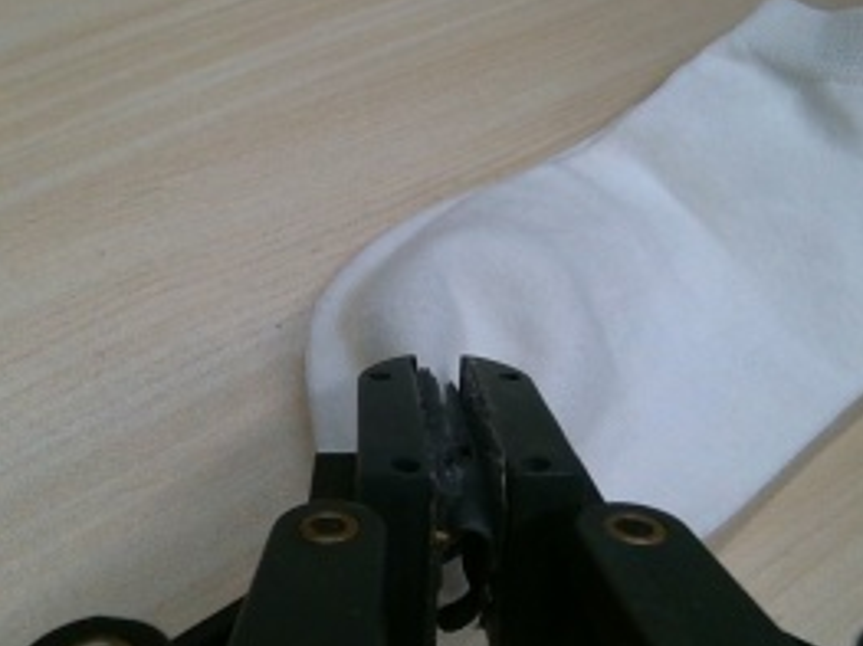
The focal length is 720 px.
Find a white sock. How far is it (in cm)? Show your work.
Position in the image: (713, 267)
Edges: (625, 116), (819, 435)
Span in pixels = √((819 − 625)² + (435 − 116)²) = 373 px
True span ≈ 8.4 cm
Depth = focal length × true span / span in pixels = 720 × 8.4 / 373 = 16.2 cm
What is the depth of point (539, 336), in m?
0.116
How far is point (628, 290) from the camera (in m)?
0.136
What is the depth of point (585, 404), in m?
0.118
